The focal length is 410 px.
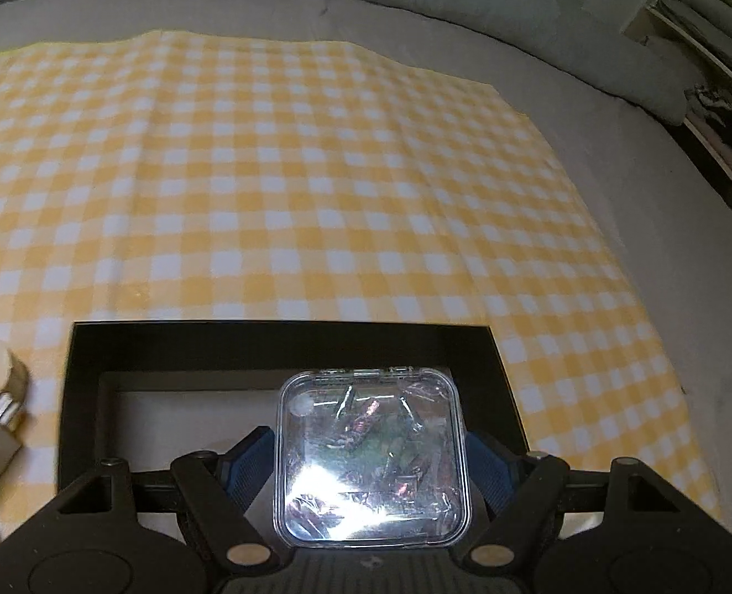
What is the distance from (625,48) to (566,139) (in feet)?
2.428

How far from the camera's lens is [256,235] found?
275 millimetres

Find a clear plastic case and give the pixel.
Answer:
(370, 455)

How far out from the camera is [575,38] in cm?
83.8

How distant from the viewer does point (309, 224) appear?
29.7 centimetres

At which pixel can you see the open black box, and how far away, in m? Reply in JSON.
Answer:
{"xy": [283, 338], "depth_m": 0.178}

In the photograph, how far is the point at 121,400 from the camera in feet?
0.604

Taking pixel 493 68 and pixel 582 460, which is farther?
pixel 493 68

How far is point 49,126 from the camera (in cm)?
27.6

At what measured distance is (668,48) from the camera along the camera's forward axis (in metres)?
1.018

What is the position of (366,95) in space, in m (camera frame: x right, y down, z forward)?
(0.000, -0.228, 0.428)

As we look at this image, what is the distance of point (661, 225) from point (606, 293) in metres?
0.324

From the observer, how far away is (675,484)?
0.898ft

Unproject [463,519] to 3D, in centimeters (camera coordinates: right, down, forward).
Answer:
(3.1, 7.0, 11.6)

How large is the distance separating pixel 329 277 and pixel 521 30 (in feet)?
3.020

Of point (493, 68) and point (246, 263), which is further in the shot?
point (493, 68)

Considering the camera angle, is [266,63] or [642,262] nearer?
[266,63]

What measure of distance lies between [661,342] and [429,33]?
2.192 feet

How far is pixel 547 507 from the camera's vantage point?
0.232ft
